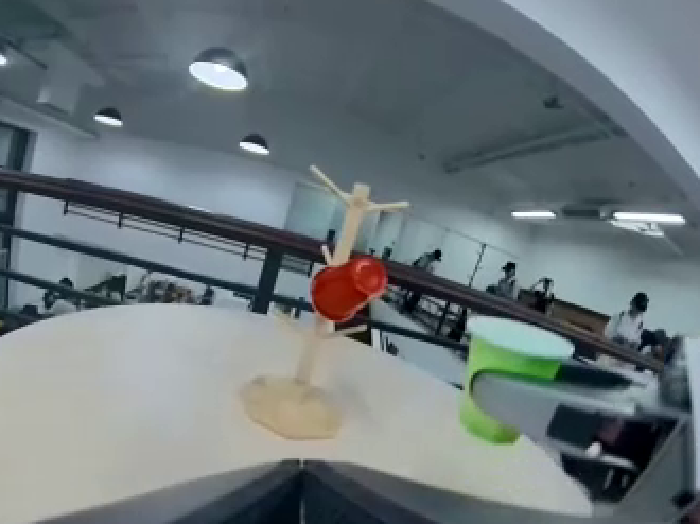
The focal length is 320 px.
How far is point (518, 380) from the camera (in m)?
0.157
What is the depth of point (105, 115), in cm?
448.6
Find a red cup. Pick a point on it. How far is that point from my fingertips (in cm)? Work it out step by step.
Where the fingertips would meet: pixel (326, 451), depth ~ 11.0 cm
Red cup: pixel (346, 289), depth ~ 35.2 cm
Forward = object depth - fingertip depth = 35.2 - 11.0 = 24.2 cm
Right of the fingertips ~ 3.9 cm
Down from the fingertips ~ -7.0 cm
Straight-line distance = sqrt(forward**2 + right**2 + down**2) = sqrt(24.2**2 + 3.9**2 + (-7.0)**2) = 25.5 cm
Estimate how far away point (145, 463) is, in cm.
29.3
